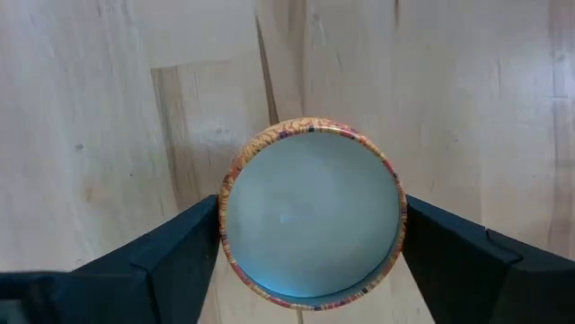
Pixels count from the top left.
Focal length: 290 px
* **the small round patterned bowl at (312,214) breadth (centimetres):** 6.1
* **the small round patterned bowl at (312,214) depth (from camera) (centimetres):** 9.7
